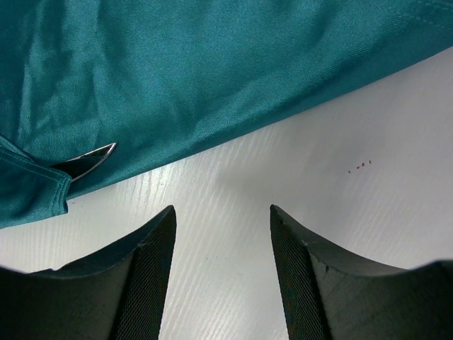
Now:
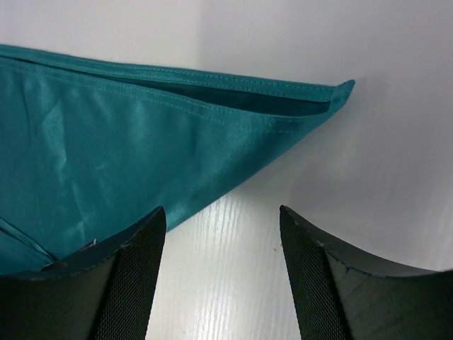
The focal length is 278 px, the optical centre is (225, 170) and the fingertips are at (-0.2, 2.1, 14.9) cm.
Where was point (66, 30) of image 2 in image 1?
out of view
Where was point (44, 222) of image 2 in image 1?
[32, 113]
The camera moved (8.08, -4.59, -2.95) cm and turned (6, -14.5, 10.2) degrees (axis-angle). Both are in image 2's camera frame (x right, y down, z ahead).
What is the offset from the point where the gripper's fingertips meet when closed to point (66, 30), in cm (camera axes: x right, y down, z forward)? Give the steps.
Same point in image 1: out of view, so can't triangulate
Depth by eye ≈ 18.6 cm
Right of the camera ≈ -10.8 cm
Down from the camera ≈ -9.5 cm
From the fingertips = (right, down, depth) - fingertips = (-10.8, -9.5, 18.6) - (-0.2, 2.1, 14.9) = (-10.6, -11.6, 3.7) cm
If I closed now, would that point be between the fingertips? no
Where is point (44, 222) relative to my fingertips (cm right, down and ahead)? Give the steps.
Same point in image 1: (32, 113)
Lens distortion: small
Without the rotation = (32, 113) rotated by (-6, 14.5, -10.2) degrees = (120, 172)
Disparity in x = 120 - 44 = 76 px
Pixels from centre = 120 - 225 = -105 px
Depth = (focal length * move right - pixels from centre * move ahead) / disparity = (278 * 8.08 - (-105) * (-2.95)) / 76 = (2246.24 - 309.75) / 76 = 1936.49 / 76 = 25.5 cm
Right of the camera ≈ -16.8 cm
Down from the camera ≈ 4.8 cm
From the fingertips = (right, down, depth) - fingertips = (-16.8, 4.8, 25.5) - (-0.2, 2.1, 14.9) = (-16.6, 2.7, 10.6) cm
If I closed now, would that point be between the fingertips? no
